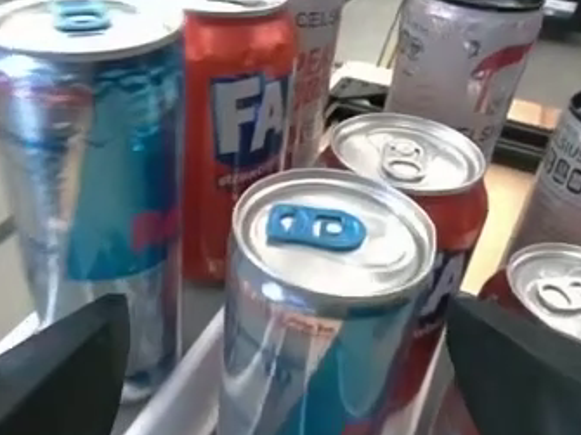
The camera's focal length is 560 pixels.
Input: Splitting the image with a vertical line between the blue-tabbed can @ column 82, row 40 and the red can @ column 564, row 285, is the blue-tabbed can @ column 82, row 40 in the right or left part?
A. left
B. right
Output: A.
Input: Keeping the blue pull-tab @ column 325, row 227 visible while masking the red can @ column 564, row 285, from which side of the image should a card slide in: left or right?
A. left
B. right
Output: B.
Input: Would swinging the camera left bring the blue-tabbed can @ column 82, row 40 closer to the middle of the image?
A. no
B. yes
Output: B.
